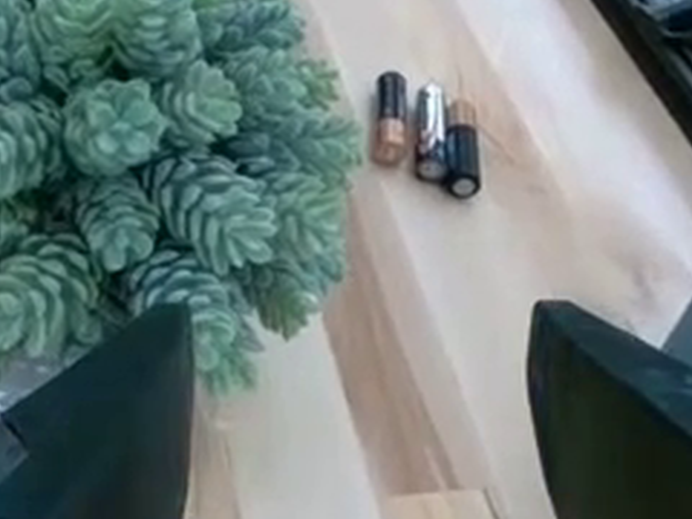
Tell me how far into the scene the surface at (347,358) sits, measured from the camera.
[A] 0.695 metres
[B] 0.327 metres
[B] 0.327 metres
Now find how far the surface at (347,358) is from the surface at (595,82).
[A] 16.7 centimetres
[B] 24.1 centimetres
[B] 24.1 centimetres
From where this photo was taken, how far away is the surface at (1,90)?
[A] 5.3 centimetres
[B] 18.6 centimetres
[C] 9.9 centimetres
[B] 18.6 centimetres
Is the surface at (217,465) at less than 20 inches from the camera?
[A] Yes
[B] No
[A] Yes
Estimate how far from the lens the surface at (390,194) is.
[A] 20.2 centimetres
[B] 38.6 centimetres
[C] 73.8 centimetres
[B] 38.6 centimetres
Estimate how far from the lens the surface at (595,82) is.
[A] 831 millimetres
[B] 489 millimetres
[B] 489 millimetres
